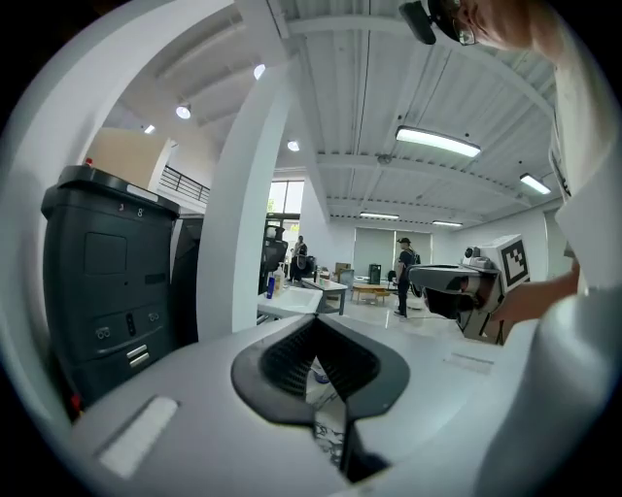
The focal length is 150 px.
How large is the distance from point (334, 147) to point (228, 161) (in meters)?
1.934

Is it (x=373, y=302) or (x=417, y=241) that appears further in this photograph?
(x=417, y=241)

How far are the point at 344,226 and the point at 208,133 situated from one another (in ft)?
20.472

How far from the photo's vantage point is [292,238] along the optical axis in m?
5.881

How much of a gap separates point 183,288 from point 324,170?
9.188 feet

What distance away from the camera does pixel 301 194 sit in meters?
5.939

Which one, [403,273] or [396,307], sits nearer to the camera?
[403,273]

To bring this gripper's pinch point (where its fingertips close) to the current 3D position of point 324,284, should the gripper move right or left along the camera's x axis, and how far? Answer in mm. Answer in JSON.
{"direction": "right", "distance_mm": 140}

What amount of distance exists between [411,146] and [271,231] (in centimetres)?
228.5

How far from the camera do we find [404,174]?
239.6cm

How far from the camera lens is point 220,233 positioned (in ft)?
1.862

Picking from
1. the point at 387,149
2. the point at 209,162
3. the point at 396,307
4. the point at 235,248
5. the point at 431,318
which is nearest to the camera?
the point at 235,248

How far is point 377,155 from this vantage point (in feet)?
6.673

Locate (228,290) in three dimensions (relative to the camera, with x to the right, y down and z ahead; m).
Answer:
(-0.343, 0.182, 0.537)

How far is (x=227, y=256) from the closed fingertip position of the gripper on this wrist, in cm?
56.7

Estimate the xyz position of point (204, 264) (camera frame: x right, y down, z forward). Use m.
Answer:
(-0.488, 0.083, 0.570)

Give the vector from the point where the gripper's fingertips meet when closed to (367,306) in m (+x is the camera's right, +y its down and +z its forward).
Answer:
(1.358, 1.448, 3.270)

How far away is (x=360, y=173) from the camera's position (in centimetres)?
260.8

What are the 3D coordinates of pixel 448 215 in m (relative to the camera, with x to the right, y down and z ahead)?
(4.089, -0.917, 3.451)

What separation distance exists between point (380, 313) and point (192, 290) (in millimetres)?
3382

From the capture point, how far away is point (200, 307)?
55.6 cm

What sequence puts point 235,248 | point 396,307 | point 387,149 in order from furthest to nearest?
point 396,307 → point 387,149 → point 235,248

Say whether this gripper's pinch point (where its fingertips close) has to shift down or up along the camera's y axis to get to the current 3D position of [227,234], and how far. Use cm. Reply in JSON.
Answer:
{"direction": "up", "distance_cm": 10.3}

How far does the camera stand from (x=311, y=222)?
218.50 inches

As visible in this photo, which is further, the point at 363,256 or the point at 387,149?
the point at 363,256

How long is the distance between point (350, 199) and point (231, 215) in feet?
12.309

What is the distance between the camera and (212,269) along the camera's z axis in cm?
56.0
